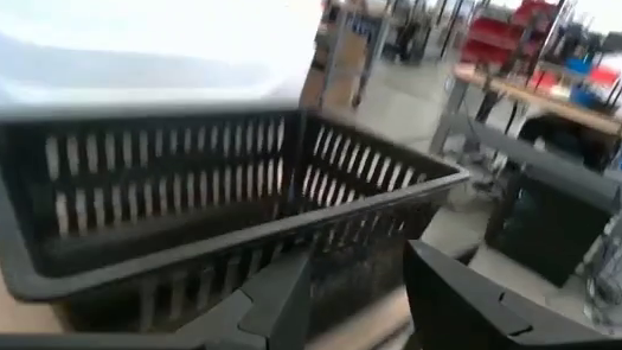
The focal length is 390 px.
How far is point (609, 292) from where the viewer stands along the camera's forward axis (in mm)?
2062

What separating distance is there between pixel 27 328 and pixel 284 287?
0.30 metres

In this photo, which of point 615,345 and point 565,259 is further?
point 565,259

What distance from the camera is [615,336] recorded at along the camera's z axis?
1.77 m

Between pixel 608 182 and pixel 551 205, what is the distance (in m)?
0.33

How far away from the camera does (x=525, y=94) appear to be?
89.71 inches

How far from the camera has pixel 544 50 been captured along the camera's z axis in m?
2.50

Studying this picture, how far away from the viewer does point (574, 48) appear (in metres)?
2.34

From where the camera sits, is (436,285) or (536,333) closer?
(536,333)

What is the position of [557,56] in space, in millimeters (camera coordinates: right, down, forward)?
(1559, -748, 2393)

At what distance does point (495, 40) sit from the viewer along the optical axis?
3195 mm

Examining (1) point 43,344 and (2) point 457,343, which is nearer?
(1) point 43,344

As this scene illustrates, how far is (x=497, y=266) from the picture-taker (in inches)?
82.15

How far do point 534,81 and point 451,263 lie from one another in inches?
111.80

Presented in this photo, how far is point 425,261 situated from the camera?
0.286 ft

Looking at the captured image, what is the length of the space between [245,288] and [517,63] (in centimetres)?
309.5

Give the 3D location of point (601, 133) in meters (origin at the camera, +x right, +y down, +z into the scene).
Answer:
(1.784, -0.254, 2.302)

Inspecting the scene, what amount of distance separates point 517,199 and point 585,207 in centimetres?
31.4

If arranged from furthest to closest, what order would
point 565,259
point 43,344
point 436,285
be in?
point 565,259 → point 436,285 → point 43,344

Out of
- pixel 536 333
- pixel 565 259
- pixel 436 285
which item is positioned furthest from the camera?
pixel 565 259

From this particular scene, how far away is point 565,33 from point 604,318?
1.79 meters

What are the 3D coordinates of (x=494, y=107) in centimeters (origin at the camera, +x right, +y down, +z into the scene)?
(129.2, -47.3, 267.0)

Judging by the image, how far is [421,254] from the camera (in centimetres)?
9.2
